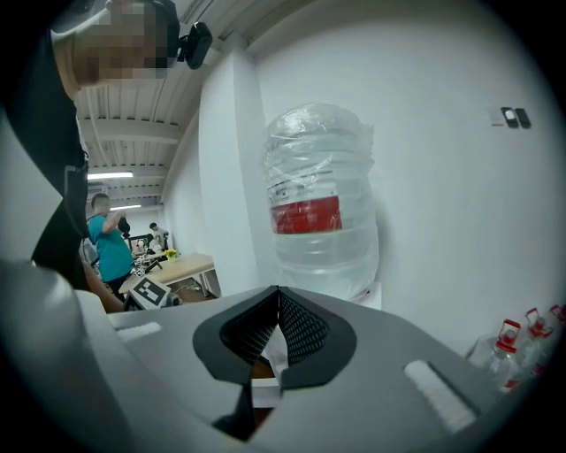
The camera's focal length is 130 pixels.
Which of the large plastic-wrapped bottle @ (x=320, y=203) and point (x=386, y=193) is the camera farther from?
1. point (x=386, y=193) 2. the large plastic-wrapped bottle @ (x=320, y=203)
1
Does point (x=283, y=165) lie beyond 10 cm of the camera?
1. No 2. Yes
2
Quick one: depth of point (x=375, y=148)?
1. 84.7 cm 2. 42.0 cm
2
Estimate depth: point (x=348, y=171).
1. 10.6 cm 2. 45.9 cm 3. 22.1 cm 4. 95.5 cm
3
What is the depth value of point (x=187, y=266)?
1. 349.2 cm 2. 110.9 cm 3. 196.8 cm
2
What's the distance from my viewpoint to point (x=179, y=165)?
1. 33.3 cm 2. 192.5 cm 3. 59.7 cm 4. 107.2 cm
2
